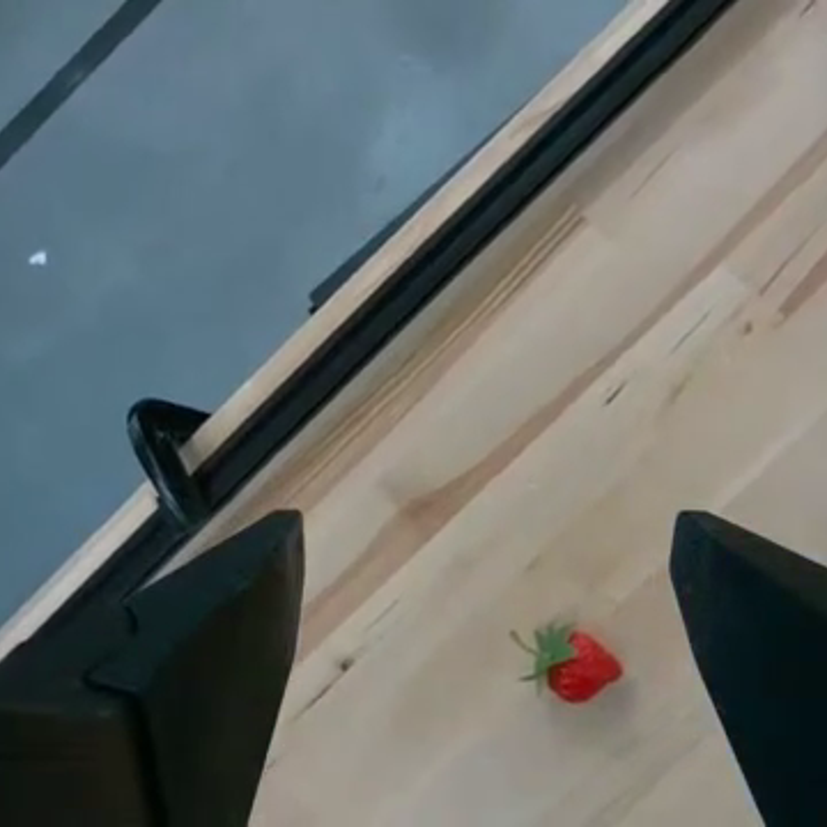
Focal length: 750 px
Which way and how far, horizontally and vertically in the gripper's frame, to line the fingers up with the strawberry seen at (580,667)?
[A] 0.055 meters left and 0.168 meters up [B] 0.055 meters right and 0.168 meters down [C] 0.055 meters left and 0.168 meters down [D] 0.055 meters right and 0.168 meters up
B
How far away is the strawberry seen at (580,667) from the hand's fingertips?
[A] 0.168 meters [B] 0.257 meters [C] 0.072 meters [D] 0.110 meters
B
